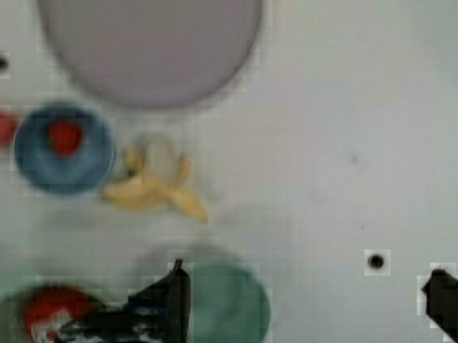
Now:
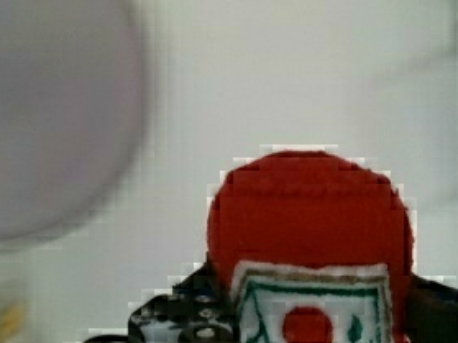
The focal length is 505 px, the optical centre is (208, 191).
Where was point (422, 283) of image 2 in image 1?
on the gripper
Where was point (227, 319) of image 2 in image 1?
on the gripper
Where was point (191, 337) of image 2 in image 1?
on the gripper
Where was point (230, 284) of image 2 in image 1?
on the gripper
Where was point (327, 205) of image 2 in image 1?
out of view
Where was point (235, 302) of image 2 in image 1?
on the gripper
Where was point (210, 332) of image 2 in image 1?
on the gripper
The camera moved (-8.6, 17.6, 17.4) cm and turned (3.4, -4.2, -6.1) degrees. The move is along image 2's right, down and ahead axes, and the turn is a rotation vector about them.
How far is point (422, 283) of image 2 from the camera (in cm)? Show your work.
Same point in image 1: it moves with the camera, so can't triangulate
Estimated depth ≈ 14.7 cm
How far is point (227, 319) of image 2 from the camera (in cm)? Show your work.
Same point in image 1: it moves with the camera, so can't triangulate
Estimated depth ≈ 12.0 cm
